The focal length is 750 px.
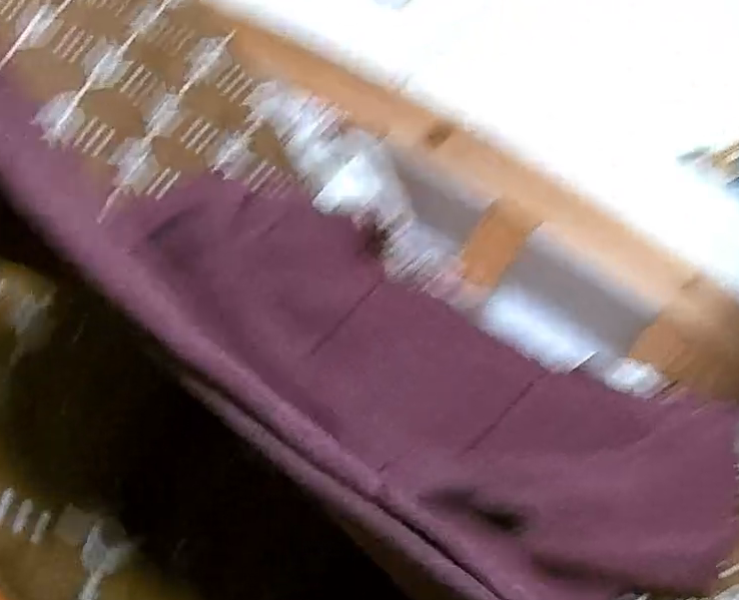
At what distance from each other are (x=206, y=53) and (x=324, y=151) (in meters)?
0.16

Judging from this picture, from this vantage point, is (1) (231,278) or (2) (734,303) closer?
(1) (231,278)

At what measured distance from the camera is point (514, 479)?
0.40 metres

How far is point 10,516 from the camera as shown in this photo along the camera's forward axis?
0.767ft

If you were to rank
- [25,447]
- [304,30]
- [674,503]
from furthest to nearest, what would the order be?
[304,30], [674,503], [25,447]

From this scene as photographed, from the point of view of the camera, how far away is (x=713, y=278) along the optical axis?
0.65m

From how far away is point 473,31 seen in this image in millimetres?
796

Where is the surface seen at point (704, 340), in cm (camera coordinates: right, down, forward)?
(31.1, 3.0, 65.4)

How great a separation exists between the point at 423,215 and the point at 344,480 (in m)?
0.64

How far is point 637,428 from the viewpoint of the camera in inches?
18.14

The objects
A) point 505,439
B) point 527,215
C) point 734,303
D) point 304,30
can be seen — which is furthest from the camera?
point 304,30

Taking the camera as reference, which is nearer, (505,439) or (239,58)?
(505,439)

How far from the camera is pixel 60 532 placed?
0.790 feet

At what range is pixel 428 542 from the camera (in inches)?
5.80

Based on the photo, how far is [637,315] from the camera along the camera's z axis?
697 millimetres

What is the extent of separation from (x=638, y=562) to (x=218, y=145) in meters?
0.49

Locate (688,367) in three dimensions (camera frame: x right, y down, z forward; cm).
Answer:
(29.9, 5.7, 66.0)

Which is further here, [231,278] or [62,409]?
[231,278]

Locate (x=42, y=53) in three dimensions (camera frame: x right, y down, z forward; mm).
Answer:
(-274, -211, 553)

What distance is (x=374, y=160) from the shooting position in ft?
2.53

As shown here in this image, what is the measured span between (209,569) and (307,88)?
2.065ft

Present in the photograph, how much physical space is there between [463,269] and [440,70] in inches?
9.45

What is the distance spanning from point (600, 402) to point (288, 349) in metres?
0.21
